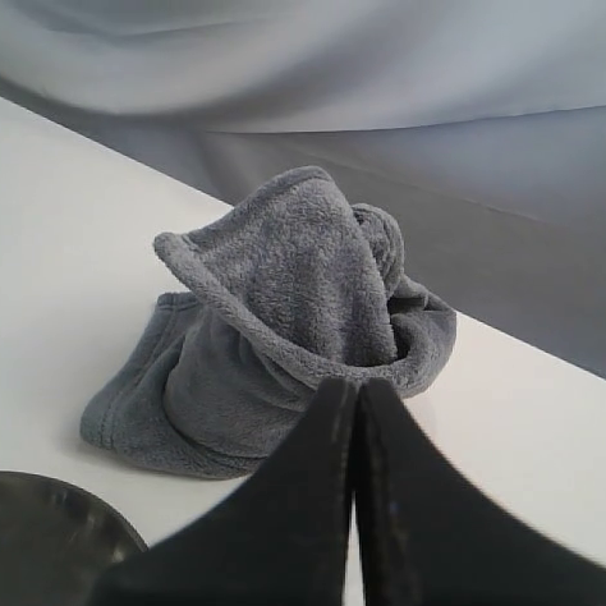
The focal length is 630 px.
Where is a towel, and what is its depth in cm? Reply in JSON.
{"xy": [279, 321], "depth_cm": 37.5}
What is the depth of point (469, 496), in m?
0.08
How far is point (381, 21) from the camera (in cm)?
91.9
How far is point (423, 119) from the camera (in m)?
0.97
